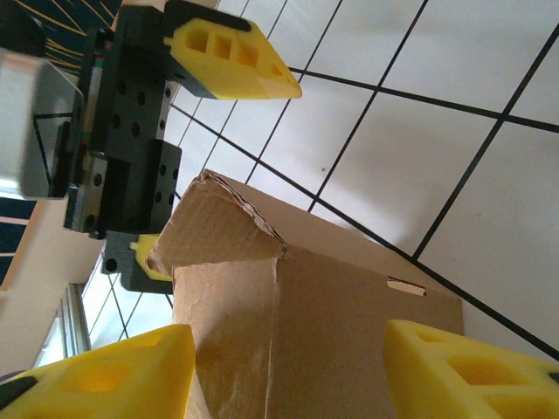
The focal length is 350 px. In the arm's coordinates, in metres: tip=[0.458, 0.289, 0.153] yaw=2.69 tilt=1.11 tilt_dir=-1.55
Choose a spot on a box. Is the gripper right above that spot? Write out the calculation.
Box: pixel (288, 297)
Where the gripper would land: (286, 340)
Error right in the image ≈ 0.009 m
Error up in the image ≈ 0.009 m
Image right, in the arm's axes = (cos(yaw), sin(yaw)) = (cos(2.69), sin(2.69)) = (-0.900, 0.436)
Image up, in the arm's axes = (-sin(yaw), cos(yaw)) = (-0.436, -0.900)
Move = error right · image right + error up · image up = 0.009 · (-0.900, 0.436) + 0.009 · (-0.436, -0.900) = (-0.012, -0.004) m
Target = tip + move = (0.458, 0.289) + (-0.012, -0.004) = (0.446, 0.285) m
Length of the move = √((-0.012)² + (-0.004)²) = 0.013 m
Lined up (within 0.02 m)? 0.013 < 0.02, so yes
